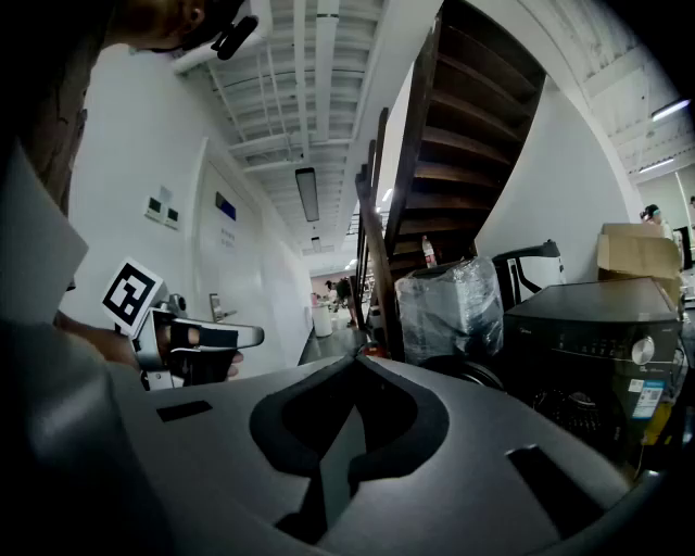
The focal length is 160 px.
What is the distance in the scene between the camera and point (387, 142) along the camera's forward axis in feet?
3.804

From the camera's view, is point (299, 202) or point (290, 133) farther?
point (299, 202)

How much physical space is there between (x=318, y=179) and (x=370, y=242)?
1246 millimetres

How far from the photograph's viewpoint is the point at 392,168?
146.9cm

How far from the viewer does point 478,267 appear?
823mm

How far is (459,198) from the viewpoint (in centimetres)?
138.8

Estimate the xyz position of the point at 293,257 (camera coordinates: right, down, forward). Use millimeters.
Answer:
(-1430, -480, 3617)

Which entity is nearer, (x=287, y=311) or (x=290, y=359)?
(x=290, y=359)

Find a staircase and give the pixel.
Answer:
(434, 141)

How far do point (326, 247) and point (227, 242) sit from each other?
368.3cm

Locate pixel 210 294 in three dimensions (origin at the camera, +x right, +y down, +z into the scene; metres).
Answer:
(-0.805, 0.089, 0.727)

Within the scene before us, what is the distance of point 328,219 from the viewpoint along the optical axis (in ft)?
11.296

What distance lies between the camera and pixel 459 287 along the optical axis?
31.81 inches

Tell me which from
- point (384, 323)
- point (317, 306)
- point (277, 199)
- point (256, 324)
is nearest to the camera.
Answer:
point (256, 324)

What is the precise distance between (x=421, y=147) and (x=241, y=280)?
1.669 meters

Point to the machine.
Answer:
(591,331)

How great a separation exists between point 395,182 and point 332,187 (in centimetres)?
142.6

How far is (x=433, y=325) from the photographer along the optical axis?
0.928 m

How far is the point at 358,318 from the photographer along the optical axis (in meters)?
3.674
